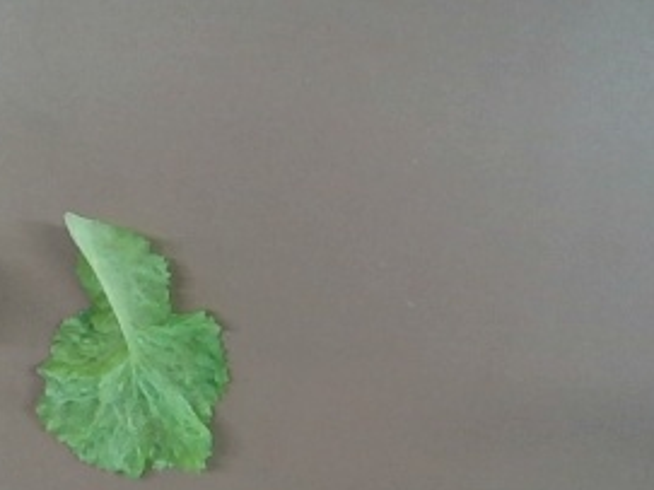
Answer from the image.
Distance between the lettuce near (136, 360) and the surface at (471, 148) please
0.235 m
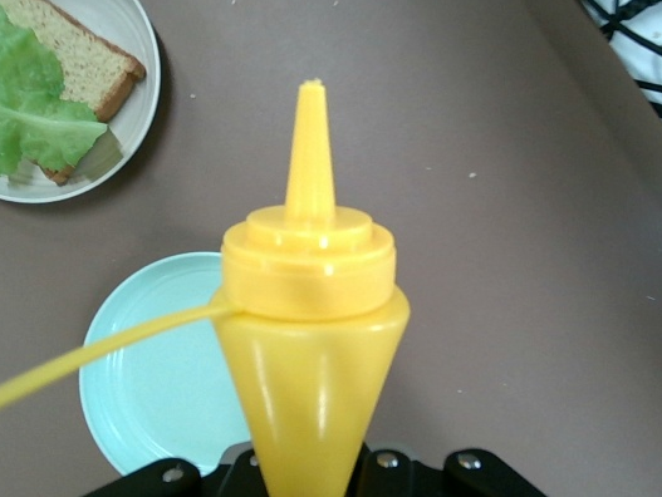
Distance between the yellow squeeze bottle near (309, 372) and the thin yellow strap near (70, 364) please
0.316 m
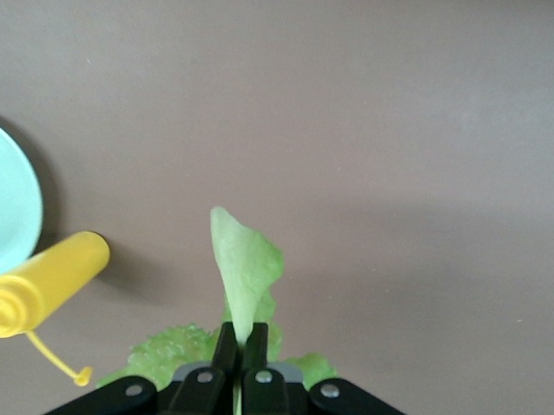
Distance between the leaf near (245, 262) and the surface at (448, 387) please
0.424 m
